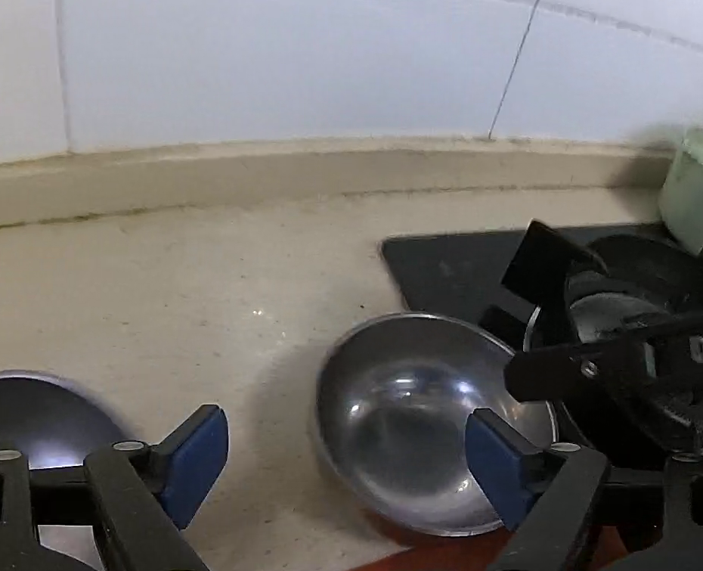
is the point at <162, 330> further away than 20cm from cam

yes

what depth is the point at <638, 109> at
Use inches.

18.5in

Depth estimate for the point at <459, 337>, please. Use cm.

26.7cm

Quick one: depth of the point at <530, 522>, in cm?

7.5cm

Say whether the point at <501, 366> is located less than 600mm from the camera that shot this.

yes

